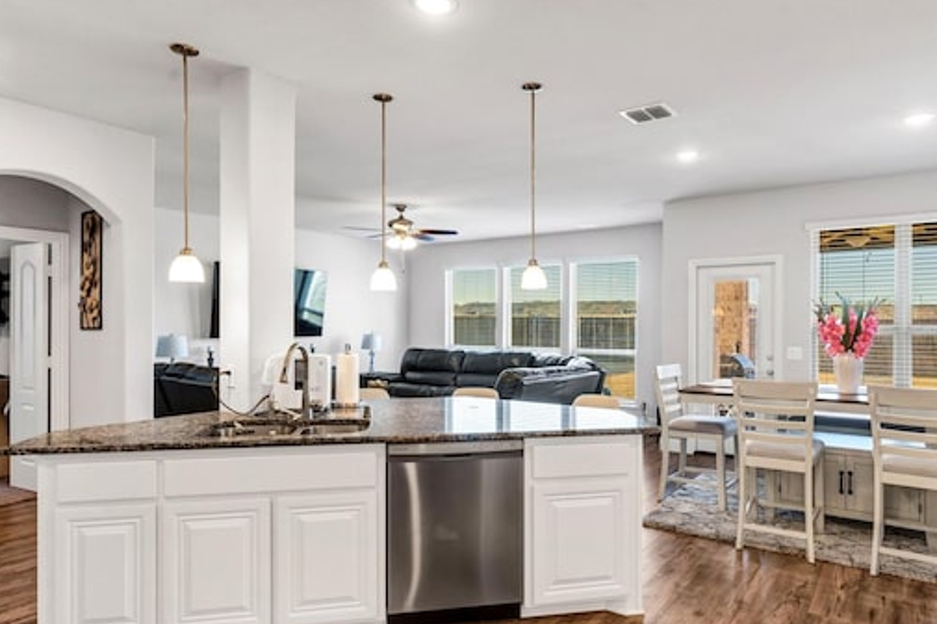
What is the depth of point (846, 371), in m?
4.45
